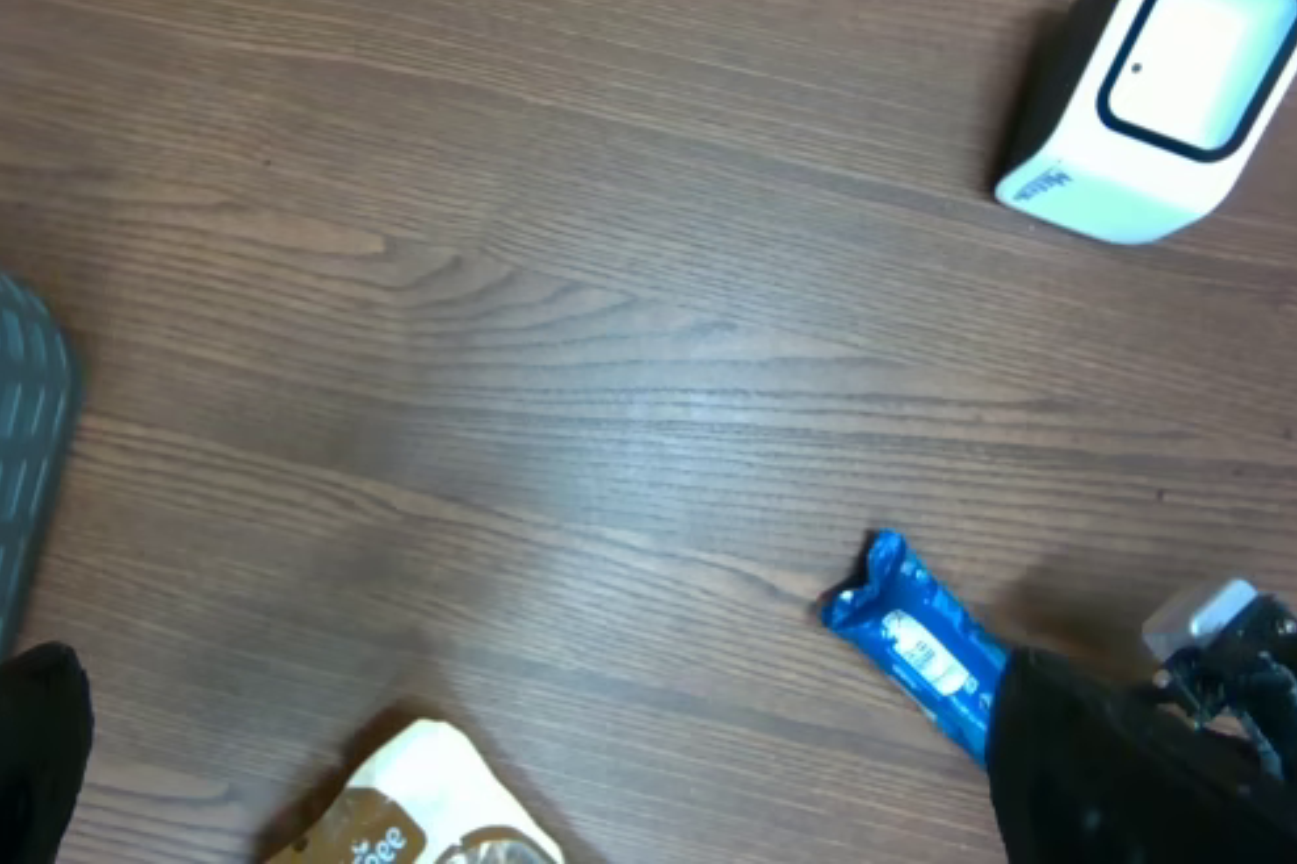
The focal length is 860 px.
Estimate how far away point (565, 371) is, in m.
0.442
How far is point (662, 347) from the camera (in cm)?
44.5
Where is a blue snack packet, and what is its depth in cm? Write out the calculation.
Position in the image: (904, 618)
Endpoints: (898, 683), (965, 609)
Apparent size = √((965 - 898)² + (683 - 609)²) = 100 px
Physical size ≈ 4.9 cm
Distance from the camera = focal length × physical size / apparent size = 860 × 4.9 / 100 = 42.1 cm
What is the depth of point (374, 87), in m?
0.448
